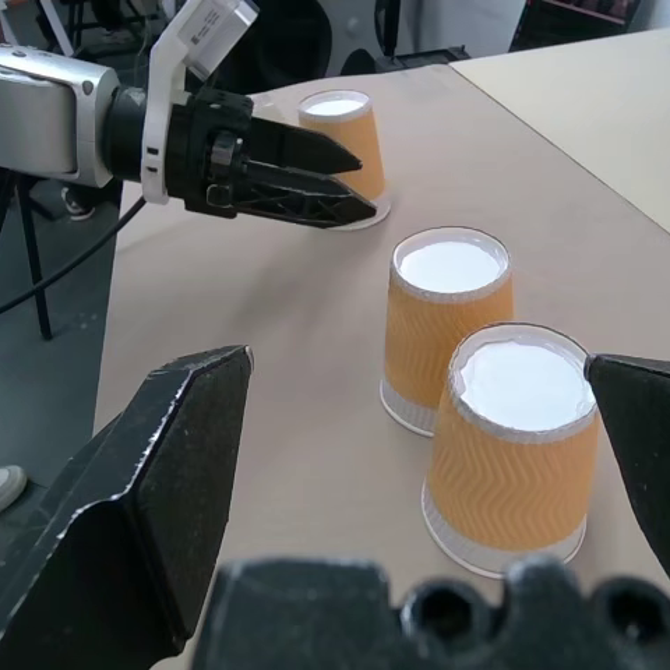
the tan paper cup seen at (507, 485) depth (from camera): 0.184 m.
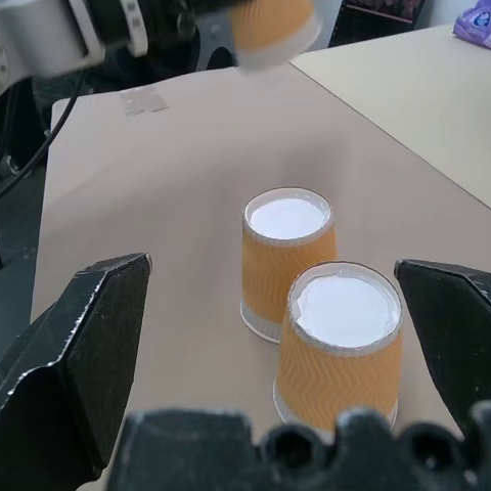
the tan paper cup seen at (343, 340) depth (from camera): 0.165 m.
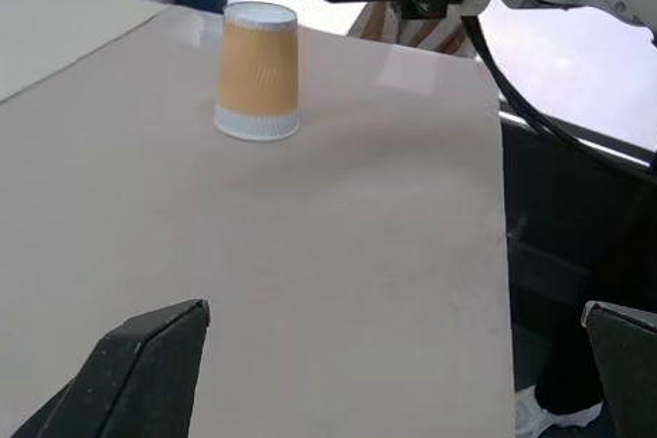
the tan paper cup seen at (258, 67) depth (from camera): 0.410 m.
